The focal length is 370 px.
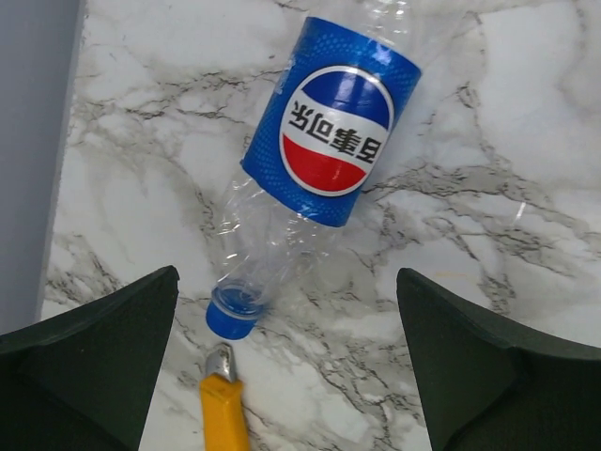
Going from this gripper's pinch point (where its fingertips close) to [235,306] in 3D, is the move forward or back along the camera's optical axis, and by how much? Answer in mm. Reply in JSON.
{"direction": "forward", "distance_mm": 60}

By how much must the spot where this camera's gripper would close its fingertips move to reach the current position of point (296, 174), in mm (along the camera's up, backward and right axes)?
(43, -13, 3)

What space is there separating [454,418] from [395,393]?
5.05 inches

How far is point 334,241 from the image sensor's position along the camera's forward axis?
0.694 ft

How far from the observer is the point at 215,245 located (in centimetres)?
23.6

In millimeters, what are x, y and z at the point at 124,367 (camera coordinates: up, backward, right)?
(-40, -105, -52)

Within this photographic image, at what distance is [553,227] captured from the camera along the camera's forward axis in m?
0.178

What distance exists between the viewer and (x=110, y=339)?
0.097 m

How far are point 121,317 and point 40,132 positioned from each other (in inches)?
9.87

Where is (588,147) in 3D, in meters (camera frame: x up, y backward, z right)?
(0.039, -0.169, 0.133)

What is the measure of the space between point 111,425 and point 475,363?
9.4 centimetres

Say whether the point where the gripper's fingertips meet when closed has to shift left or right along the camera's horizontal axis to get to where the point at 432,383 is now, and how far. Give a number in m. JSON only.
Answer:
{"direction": "right", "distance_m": 0.045}

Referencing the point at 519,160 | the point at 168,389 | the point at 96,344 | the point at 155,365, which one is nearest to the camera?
the point at 96,344

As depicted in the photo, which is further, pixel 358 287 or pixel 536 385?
pixel 358 287

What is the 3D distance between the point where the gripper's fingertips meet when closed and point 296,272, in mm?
72

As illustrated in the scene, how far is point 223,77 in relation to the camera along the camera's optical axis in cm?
21.9

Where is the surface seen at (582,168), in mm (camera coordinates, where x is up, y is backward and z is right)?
(29, -171, 131)

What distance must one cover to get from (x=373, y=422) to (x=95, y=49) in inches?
11.79

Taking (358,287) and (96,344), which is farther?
(358,287)

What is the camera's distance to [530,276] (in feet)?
0.602

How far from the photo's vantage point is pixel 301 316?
22.4 centimetres

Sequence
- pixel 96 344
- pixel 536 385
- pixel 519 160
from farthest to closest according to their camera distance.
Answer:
pixel 519 160 → pixel 96 344 → pixel 536 385

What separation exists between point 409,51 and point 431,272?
0.381 ft

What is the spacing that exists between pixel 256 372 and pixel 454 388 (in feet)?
0.556

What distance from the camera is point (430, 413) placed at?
0.365 feet

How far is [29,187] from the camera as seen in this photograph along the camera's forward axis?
286 mm

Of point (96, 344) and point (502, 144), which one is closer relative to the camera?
point (96, 344)
